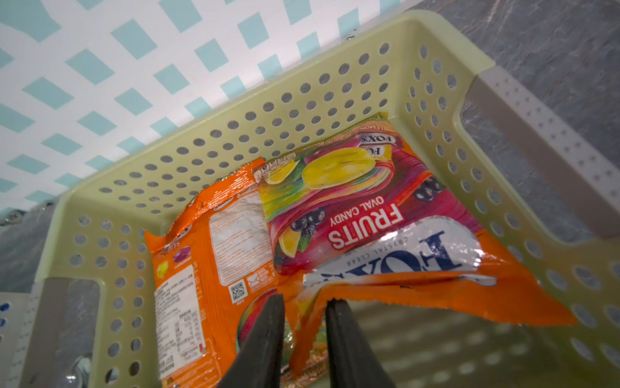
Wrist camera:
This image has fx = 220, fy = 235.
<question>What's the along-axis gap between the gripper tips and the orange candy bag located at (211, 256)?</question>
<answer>approx. 0.068 m</answer>
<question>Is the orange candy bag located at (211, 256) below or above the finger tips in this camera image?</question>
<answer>above</answer>
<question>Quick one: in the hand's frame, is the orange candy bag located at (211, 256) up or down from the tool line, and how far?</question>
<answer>0.034 m down</answer>
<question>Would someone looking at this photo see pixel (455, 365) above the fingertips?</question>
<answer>no</answer>
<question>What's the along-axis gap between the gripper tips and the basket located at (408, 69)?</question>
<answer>approx. 0.121 m</answer>
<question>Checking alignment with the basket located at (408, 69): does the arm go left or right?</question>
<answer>right</answer>
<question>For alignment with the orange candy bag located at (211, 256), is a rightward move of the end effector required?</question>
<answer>no</answer>
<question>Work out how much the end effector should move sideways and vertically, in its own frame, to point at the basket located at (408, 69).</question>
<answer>0.076 m right, 0.089 m up</answer>
